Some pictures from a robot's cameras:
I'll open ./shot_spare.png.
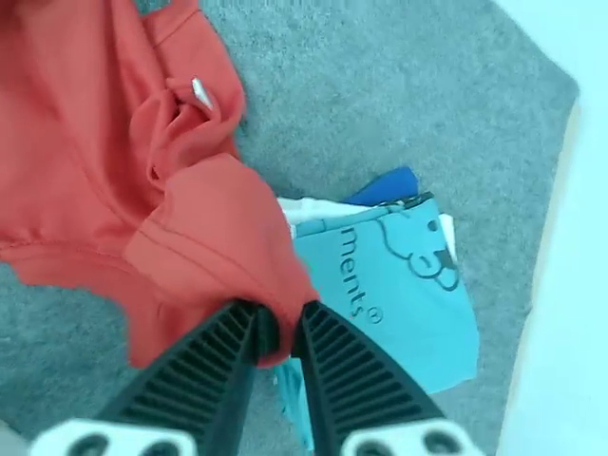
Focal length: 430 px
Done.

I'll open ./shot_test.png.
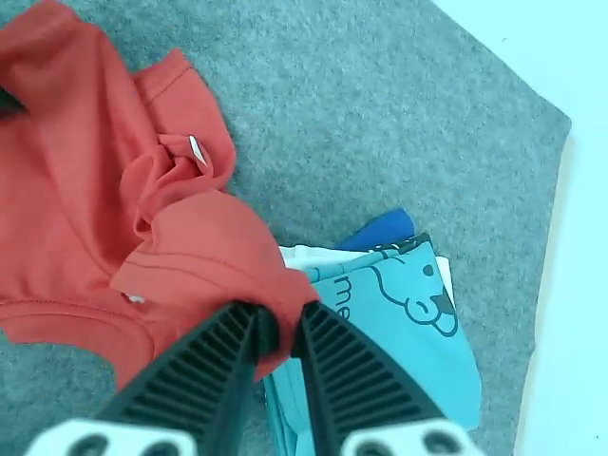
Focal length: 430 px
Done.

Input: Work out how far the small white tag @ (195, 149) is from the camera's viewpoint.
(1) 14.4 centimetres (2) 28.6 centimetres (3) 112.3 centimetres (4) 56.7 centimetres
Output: (2) 28.6 centimetres
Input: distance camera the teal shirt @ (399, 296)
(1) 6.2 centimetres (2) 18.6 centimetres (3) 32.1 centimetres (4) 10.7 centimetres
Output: (3) 32.1 centimetres
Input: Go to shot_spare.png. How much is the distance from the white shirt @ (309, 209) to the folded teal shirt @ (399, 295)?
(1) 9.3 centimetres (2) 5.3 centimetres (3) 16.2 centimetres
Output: (1) 9.3 centimetres
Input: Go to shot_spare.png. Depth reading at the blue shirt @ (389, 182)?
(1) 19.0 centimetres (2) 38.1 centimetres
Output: (2) 38.1 centimetres
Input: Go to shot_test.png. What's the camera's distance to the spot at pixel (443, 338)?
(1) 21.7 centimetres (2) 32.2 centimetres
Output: (2) 32.2 centimetres
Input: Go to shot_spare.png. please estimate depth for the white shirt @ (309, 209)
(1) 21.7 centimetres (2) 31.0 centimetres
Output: (2) 31.0 centimetres
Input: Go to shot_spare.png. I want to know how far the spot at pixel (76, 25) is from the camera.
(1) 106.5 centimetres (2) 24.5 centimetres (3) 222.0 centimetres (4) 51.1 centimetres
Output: (2) 24.5 centimetres
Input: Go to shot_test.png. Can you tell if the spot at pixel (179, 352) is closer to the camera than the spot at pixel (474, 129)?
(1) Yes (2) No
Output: (1) Yes
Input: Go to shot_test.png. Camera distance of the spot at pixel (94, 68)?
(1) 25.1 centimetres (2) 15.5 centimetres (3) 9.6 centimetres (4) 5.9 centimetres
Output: (1) 25.1 centimetres
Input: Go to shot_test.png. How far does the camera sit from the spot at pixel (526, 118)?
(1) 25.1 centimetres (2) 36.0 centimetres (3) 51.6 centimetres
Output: (3) 51.6 centimetres
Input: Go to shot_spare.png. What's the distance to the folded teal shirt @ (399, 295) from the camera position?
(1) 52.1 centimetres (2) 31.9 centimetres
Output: (2) 31.9 centimetres
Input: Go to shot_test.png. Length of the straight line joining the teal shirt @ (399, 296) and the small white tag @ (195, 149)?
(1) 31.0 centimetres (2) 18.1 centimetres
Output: (2) 18.1 centimetres
